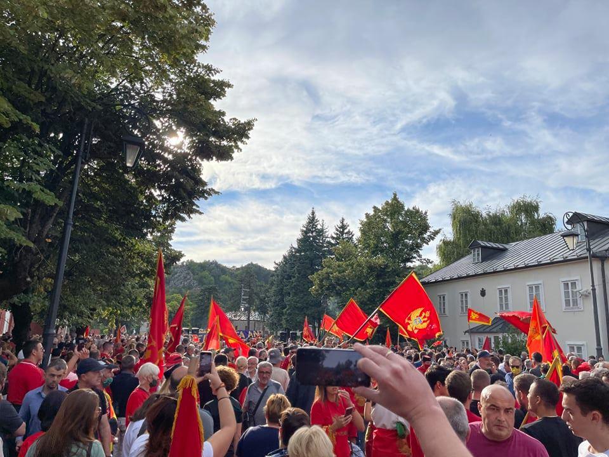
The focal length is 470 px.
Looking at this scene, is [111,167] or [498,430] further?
[111,167]

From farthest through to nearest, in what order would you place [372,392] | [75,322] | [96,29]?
1. [75,322]
2. [96,29]
3. [372,392]

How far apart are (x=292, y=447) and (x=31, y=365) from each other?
5749 mm

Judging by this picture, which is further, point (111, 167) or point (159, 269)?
point (111, 167)

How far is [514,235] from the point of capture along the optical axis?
42750 millimetres

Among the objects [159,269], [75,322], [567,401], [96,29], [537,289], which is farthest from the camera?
[537,289]

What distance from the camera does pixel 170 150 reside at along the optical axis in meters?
15.3

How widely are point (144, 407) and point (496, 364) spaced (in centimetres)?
1287

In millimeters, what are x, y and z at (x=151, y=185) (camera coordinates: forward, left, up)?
(16000, 5182, 1454)

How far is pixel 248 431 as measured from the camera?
495 cm

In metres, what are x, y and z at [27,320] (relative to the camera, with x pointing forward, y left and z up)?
(17.47, 10.27, -3.42)

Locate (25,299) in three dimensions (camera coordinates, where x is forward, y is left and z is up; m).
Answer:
(15.42, 9.15, -2.32)

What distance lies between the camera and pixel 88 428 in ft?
11.5

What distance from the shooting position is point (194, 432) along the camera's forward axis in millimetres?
2922

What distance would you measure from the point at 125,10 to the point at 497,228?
1552 inches

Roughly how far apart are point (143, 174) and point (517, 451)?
14371 millimetres

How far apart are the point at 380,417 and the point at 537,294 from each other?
28.6 m

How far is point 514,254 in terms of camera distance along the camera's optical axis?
34500mm

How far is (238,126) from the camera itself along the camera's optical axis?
1582 centimetres

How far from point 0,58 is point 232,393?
30.1ft

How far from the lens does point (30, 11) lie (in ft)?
29.8

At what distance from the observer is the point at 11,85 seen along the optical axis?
33.8 feet

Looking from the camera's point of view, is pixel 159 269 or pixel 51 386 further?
pixel 159 269
